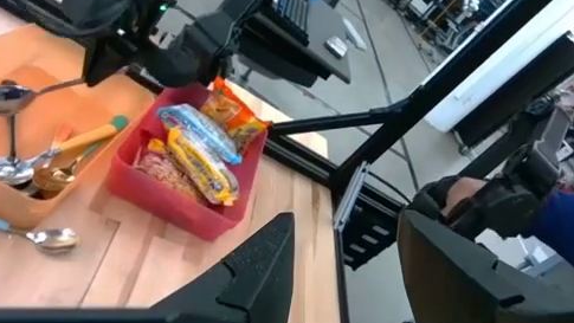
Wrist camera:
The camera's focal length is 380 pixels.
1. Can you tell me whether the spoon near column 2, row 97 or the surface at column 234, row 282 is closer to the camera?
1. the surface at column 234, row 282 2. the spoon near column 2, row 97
1.
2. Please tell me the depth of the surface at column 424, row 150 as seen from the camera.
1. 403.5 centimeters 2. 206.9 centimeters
1.
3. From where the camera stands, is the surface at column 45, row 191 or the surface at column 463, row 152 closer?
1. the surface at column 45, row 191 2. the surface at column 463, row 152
1.
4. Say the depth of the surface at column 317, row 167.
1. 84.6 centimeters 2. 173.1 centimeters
1.
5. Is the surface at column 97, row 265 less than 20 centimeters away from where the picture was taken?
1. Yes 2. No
2.
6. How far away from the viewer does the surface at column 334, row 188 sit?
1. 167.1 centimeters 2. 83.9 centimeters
2.
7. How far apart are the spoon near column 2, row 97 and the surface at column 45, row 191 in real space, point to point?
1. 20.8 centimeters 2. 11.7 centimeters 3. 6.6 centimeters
2.
